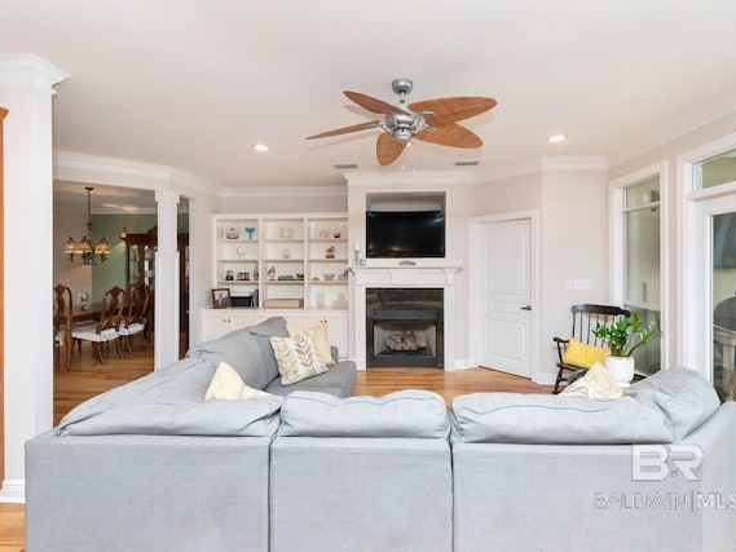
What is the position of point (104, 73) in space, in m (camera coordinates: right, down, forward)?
(-1.64, -1.26, 2.58)

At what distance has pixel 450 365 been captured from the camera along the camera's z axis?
5.20m

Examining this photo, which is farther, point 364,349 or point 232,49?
point 364,349

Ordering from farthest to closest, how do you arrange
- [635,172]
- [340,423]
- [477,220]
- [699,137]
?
[477,220], [635,172], [699,137], [340,423]

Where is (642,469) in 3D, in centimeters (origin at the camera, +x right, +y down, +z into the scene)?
(97, 69, 141)

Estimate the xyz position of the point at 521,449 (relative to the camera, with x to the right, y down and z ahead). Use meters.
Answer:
(0.56, 0.63, 1.46)

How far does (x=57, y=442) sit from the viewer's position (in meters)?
1.54

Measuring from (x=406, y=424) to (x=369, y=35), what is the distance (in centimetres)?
189

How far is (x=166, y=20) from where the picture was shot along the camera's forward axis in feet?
6.61

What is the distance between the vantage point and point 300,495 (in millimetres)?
1499

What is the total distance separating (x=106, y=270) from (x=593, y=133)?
853 centimetres

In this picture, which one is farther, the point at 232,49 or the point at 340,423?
the point at 232,49

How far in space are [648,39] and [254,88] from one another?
2.35m

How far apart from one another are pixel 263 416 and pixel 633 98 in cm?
322

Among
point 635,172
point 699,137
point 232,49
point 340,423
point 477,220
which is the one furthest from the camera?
point 477,220

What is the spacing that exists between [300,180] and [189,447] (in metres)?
4.55

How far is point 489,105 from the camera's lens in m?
2.12

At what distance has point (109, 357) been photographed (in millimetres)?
6071

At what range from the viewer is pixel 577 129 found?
354cm

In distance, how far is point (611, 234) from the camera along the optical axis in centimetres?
433

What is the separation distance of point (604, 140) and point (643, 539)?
3511mm

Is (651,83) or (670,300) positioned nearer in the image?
(651,83)

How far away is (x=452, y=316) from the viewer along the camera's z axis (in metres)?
5.21
